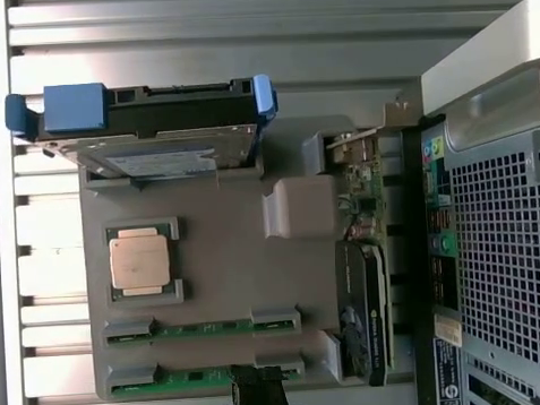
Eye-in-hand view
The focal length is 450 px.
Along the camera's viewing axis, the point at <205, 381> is 31.9 centimeters out.
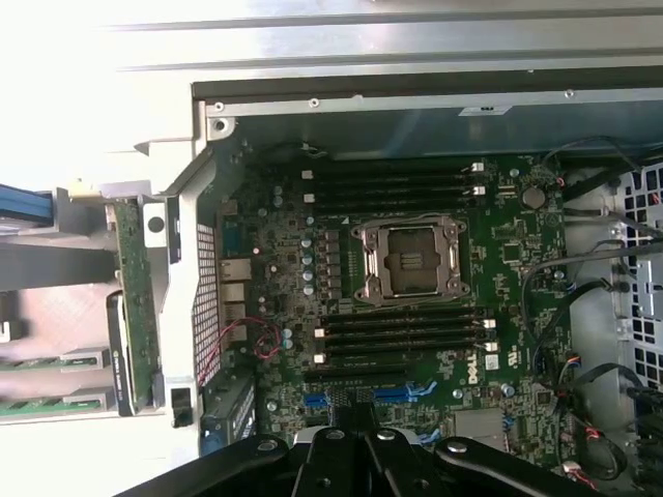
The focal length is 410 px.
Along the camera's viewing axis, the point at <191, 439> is 20.7 centimeters out.
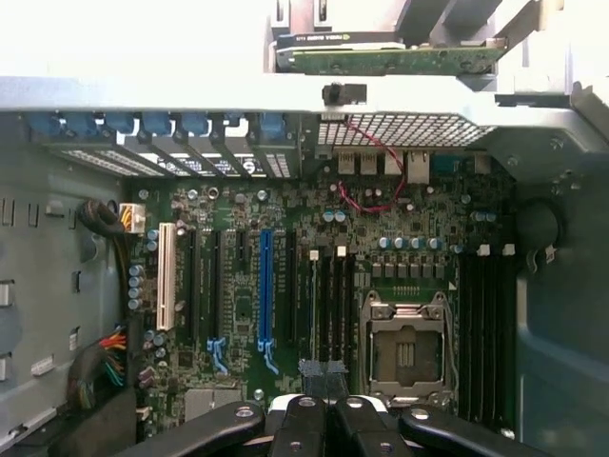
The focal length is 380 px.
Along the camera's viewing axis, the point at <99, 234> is 25.9 centimeters out.
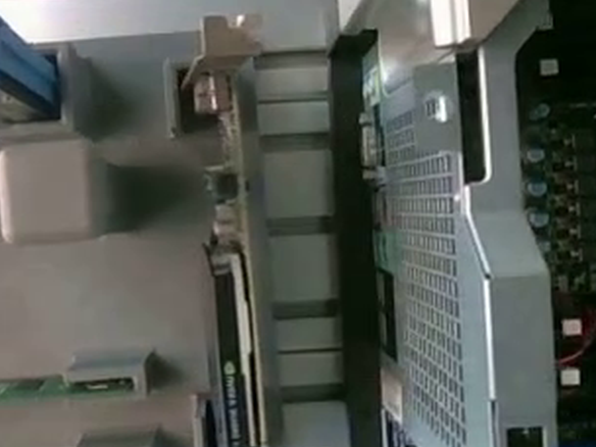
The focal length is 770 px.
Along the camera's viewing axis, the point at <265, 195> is 36.5 centimeters out.
